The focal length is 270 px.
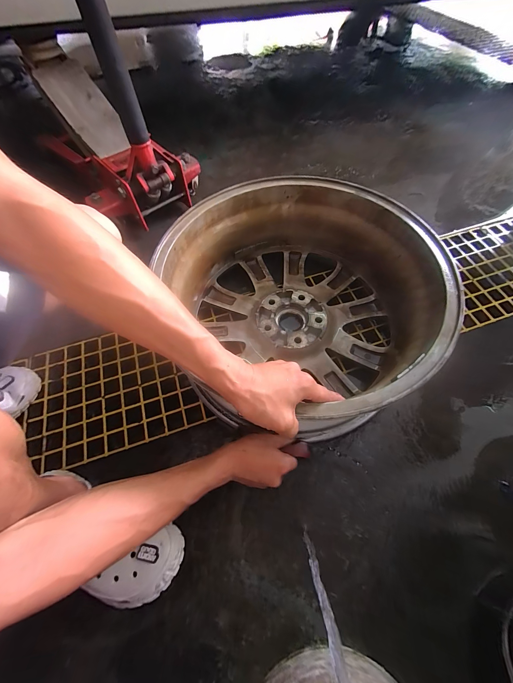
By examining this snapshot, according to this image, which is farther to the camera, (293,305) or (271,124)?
(271,124)

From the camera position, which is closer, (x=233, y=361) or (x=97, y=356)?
(x=233, y=361)

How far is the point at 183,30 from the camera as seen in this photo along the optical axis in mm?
1820

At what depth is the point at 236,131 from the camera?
1.13 m

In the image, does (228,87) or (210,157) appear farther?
(228,87)

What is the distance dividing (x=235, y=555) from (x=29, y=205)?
509 mm

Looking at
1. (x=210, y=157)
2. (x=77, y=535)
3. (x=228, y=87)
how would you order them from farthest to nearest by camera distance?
1. (x=228, y=87)
2. (x=210, y=157)
3. (x=77, y=535)

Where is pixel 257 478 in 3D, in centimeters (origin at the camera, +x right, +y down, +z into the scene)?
(0.1, 20.6, 40.2)

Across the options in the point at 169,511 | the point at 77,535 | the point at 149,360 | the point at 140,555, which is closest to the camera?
the point at 77,535

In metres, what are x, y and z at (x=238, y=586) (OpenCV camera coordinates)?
(-0.027, 0.366, 0.399)

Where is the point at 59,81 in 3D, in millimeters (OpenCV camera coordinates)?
(-562, -743, 761)

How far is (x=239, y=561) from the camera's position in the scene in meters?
0.41

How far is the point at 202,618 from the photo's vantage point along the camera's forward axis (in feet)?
1.26

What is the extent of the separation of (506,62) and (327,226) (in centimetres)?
184.0

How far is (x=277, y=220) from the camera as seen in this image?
1.985 feet

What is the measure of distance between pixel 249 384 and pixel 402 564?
394mm

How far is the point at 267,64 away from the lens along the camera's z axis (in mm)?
1482

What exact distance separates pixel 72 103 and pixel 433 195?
1.15 metres

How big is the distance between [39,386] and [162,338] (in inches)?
18.23

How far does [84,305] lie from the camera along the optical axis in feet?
0.84

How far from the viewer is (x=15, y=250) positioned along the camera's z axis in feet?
0.73

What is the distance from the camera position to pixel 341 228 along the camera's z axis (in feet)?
1.91

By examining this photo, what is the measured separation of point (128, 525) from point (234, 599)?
0.777ft
